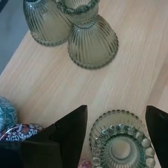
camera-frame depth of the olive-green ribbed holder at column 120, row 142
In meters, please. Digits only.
0.090
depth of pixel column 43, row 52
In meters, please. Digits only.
0.221
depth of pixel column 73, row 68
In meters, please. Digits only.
0.207
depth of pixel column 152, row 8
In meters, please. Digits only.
0.206
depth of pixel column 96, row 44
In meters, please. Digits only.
0.177
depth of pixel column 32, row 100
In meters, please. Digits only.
0.207
